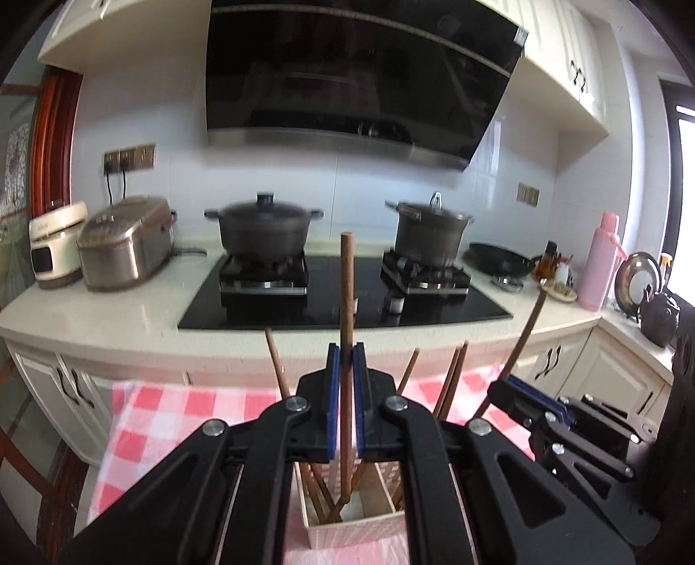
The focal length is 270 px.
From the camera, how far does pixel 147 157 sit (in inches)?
27.11

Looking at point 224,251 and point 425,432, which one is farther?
point 224,251

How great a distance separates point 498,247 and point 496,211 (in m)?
0.18

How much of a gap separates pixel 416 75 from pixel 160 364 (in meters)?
0.95

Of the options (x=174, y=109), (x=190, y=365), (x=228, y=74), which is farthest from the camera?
(x=174, y=109)

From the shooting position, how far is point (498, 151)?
0.97 meters

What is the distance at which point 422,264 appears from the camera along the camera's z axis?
27.85 inches

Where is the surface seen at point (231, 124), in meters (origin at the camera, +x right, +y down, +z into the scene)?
(-0.342, -0.481, 0.637)

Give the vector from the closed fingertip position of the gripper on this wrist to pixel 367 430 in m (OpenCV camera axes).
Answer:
(0.007, 0.009, -0.058)

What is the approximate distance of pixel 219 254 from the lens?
835 millimetres

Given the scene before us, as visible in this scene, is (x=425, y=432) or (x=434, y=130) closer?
(x=425, y=432)

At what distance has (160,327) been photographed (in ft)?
1.42

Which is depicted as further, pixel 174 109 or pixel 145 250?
pixel 174 109

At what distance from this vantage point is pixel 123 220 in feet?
1.59

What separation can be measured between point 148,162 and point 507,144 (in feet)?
4.97

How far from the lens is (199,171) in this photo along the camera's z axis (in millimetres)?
777

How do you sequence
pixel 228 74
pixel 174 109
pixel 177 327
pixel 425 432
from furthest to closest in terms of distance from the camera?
pixel 174 109 > pixel 228 74 > pixel 177 327 > pixel 425 432

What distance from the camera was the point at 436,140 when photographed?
0.78 metres

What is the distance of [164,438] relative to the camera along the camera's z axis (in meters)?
0.31

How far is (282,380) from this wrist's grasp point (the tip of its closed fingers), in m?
0.10

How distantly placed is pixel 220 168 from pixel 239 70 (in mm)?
370

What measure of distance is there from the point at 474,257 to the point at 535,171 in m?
0.67

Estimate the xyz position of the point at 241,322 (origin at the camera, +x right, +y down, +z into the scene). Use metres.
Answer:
(-0.204, 0.070, 0.491)

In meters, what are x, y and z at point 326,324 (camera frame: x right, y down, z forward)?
(-0.039, 0.075, 0.526)

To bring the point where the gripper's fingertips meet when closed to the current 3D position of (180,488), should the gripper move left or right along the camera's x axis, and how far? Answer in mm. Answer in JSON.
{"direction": "left", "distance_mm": 44}

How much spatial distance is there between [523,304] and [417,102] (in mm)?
714

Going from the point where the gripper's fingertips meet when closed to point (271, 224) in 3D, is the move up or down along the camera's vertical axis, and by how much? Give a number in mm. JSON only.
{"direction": "up", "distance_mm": 167}
